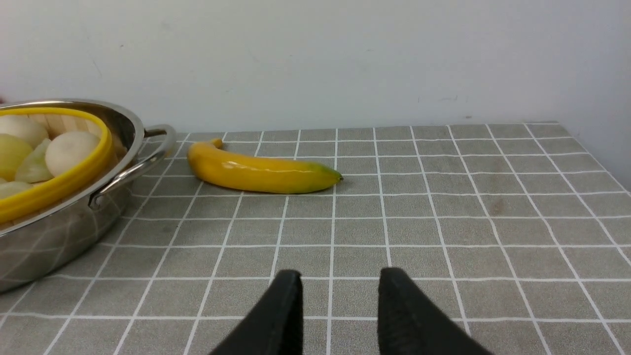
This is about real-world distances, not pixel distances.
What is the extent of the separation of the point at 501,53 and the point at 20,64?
0.589 m

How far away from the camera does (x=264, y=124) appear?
1.959ft

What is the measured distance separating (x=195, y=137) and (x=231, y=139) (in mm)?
52

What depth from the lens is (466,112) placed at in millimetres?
576

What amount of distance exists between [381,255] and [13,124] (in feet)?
1.274

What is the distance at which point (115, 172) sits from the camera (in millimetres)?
371

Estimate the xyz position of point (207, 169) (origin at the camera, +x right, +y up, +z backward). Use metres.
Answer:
(-0.123, 0.017, -0.470)

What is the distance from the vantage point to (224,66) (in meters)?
0.552

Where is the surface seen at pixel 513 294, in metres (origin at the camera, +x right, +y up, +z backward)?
(0.138, -0.079, -0.328)

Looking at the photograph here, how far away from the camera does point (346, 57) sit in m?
0.540

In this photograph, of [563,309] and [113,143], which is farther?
[113,143]

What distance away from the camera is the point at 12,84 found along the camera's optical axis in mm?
574

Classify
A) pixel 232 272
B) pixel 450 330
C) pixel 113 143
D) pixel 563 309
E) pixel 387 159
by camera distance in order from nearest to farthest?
pixel 450 330 → pixel 563 309 → pixel 232 272 → pixel 113 143 → pixel 387 159

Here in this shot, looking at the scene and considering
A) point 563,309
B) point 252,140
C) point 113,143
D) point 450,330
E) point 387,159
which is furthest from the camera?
point 252,140

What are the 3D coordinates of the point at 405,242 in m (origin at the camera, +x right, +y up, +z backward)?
(0.069, -0.049, -0.385)

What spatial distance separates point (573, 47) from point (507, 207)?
0.798 feet

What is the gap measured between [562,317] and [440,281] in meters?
0.084

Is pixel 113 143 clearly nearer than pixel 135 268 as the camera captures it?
No

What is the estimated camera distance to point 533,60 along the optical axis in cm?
53.5

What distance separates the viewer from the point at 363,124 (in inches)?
23.35

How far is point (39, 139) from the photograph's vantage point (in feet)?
1.498

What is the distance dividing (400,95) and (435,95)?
0.144ft

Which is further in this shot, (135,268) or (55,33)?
(55,33)
